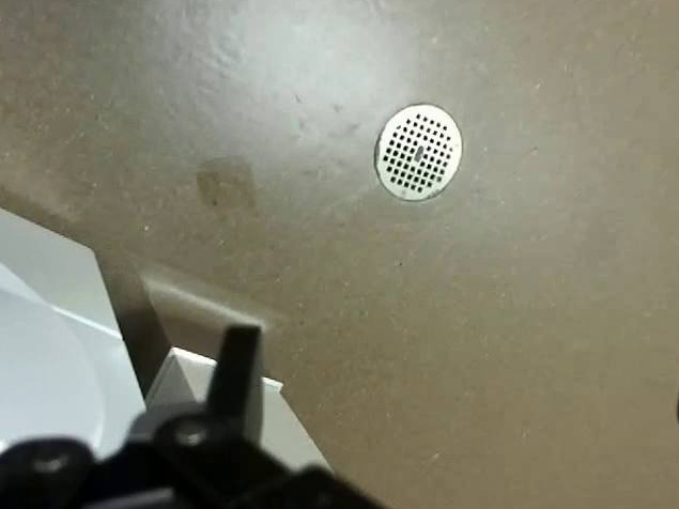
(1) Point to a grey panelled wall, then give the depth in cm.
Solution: No grey panelled wall in this image.
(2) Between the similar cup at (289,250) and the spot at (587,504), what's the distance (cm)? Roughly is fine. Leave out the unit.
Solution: Not in the image.
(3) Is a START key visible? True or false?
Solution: False.
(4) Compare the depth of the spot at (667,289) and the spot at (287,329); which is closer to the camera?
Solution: spot at (287,329)
